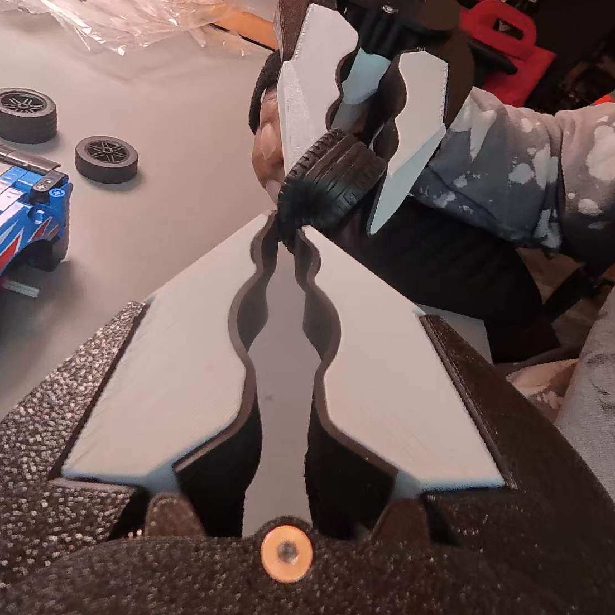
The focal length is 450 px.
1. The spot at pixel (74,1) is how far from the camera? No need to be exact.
42 cm.
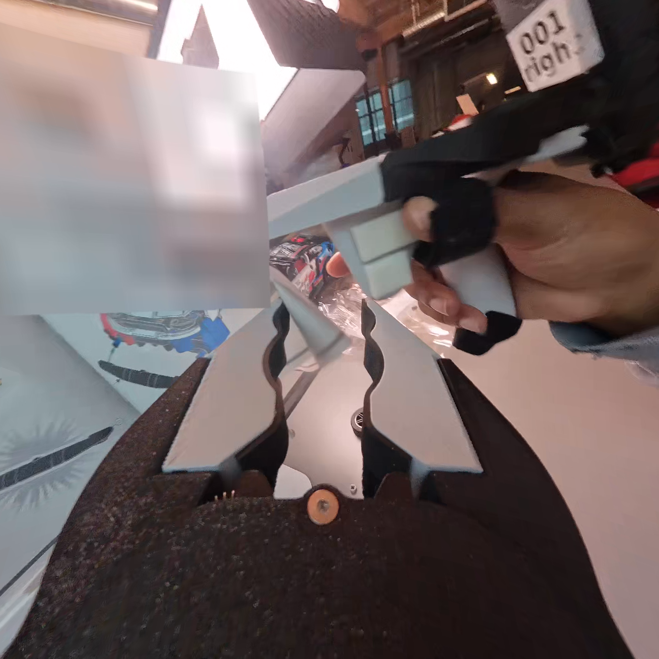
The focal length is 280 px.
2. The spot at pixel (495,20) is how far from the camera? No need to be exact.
472 cm.
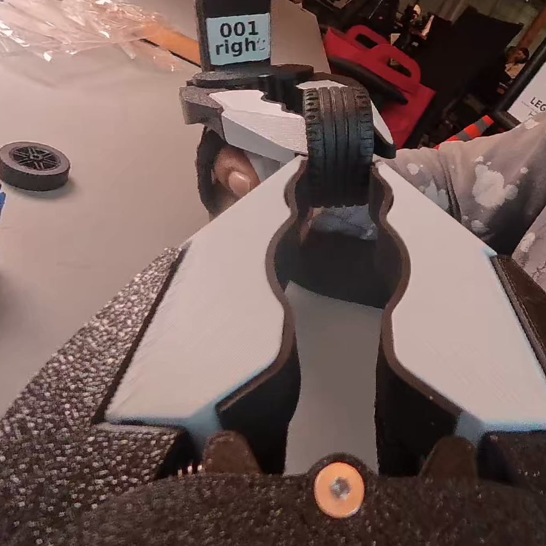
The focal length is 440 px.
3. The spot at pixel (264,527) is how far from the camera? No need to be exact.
5 cm.
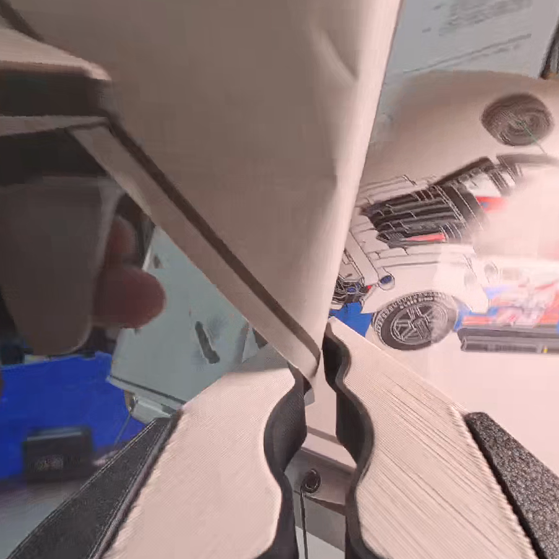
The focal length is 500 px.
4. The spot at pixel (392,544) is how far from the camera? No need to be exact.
6 cm.
